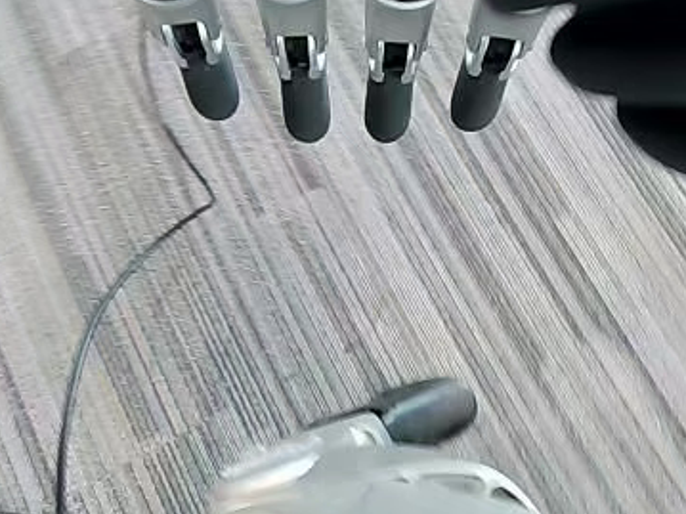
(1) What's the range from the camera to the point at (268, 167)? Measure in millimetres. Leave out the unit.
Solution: 664
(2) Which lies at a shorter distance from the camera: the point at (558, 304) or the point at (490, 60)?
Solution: point at (490, 60)
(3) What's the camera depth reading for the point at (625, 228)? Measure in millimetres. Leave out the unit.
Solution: 619
